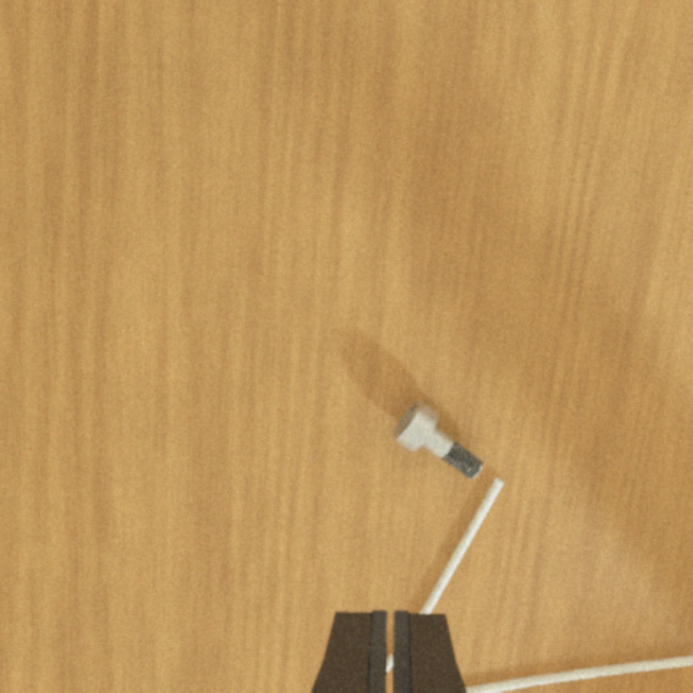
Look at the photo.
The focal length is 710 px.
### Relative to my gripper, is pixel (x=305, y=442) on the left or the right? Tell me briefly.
From what I can see, left.

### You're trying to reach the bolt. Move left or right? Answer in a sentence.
Pretty sure it's right.

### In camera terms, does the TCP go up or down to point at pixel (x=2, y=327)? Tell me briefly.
Up, in the image.

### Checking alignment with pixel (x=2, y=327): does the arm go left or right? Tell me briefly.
Left, that's it.

